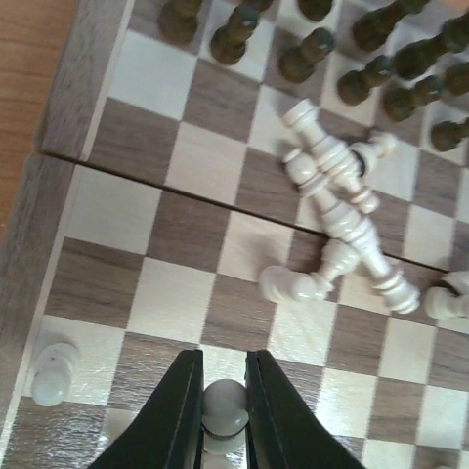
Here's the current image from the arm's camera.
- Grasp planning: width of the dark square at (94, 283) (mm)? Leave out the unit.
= 30
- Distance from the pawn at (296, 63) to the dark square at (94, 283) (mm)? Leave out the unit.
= 126
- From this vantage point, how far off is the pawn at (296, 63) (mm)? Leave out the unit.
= 167
